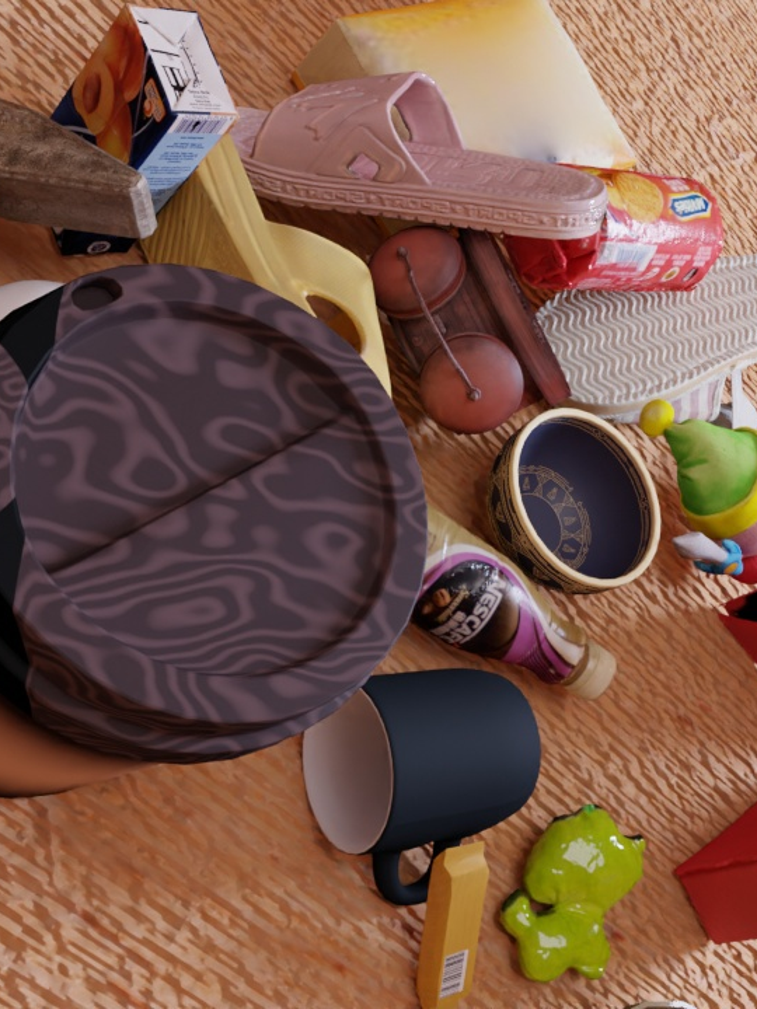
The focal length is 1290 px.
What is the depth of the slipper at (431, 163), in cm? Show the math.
Edge pixels: (230, 132), (603, 182)
Physical span across the line of sight: about 20.8 cm
Span in pixels = sqrt((603 - 230)^2 + (182 - 132)^2) = 376 px
Depth = focal length * physical span / span in pixels = 1290 * 20.8 / 376 = 71.4 cm
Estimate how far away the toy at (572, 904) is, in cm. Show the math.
Edge pixels: (603, 808), (536, 982)
Physical span across the line of sight: about 10.3 cm
Span in pixels = sqrt((603 - 536)^2 + (982 - 808)^2) = 186 px
Depth = focal length * physical span / span in pixels = 1290 * 10.3 / 186 = 71.4 cm
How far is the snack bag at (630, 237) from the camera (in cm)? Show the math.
Edge pixels: (504, 239), (723, 239)
Physical span across the line of sight: about 14.0 cm
Span in pixels = 723 - 504 = 219 px
Depth = focal length * physical span / span in pixels = 1290 * 14.0 / 219 = 82.5 cm
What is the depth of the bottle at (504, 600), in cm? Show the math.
Edge pixels: (424, 565), (606, 691)
Physical span across the line of sight: about 12.5 cm
Span in pixels = sqrt((606 - 424)^2 + (691 - 565)^2) = 221 px
Depth = focal length * physical span / span in pixels = 1290 * 12.5 / 221 = 73.0 cm
